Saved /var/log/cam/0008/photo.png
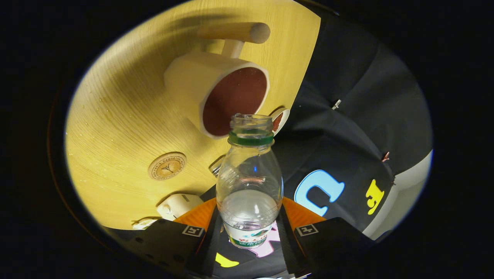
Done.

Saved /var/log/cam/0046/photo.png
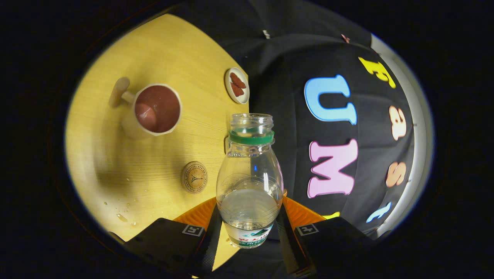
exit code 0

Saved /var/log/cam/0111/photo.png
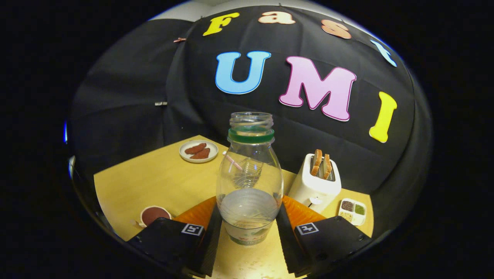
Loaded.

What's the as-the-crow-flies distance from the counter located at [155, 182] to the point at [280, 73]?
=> roughly 769 mm
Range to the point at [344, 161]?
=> roughly 512 mm
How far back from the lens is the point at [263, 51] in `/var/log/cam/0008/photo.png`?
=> roughly 213 mm
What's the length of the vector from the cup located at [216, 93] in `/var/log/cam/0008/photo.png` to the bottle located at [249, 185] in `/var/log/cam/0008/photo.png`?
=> roughly 131 mm
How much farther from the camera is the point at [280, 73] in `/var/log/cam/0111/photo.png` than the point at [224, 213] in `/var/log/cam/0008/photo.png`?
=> 405 mm
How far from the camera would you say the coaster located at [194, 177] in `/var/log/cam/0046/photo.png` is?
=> roughly 311 mm
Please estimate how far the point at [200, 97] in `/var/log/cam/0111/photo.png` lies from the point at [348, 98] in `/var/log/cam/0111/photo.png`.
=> roughly 860 mm
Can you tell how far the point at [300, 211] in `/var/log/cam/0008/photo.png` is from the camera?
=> roughly 97 mm
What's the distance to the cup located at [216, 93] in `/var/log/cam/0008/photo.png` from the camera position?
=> roughly 146 mm
